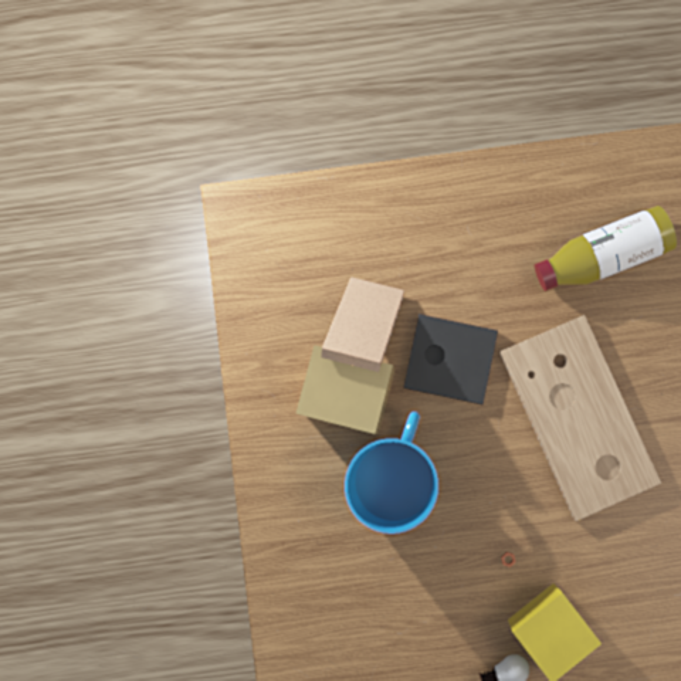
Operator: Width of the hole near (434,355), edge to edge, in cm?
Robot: 2.1
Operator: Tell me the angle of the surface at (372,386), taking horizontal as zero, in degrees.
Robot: 0
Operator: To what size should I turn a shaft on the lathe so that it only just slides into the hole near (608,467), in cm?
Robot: 2.6
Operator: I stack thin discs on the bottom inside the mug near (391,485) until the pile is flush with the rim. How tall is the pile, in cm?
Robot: 8.0
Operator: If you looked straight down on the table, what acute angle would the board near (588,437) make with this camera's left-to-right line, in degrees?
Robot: 67
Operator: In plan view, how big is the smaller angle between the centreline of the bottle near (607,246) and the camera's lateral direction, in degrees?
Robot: 21
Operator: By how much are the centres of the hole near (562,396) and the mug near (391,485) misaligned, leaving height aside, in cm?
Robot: 19.1
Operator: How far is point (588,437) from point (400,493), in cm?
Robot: 19.7
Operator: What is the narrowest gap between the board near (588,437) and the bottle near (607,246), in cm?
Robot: 3.1
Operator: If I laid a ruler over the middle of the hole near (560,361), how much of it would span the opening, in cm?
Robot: 1.5
